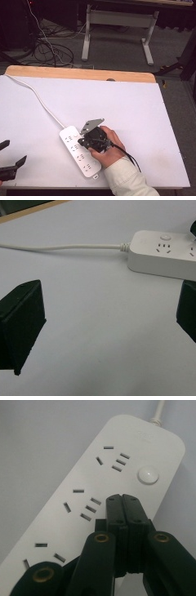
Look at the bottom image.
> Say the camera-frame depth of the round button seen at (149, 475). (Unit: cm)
Roughly 12.5cm.
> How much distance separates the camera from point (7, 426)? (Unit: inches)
I'd estimate 7.3in.
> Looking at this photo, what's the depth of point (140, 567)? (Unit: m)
Close to 0.075m.
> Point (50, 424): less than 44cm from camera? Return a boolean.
True
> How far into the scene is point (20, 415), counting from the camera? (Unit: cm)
Its depth is about 19.2cm.
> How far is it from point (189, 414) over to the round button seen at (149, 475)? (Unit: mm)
That's roughly 119mm.
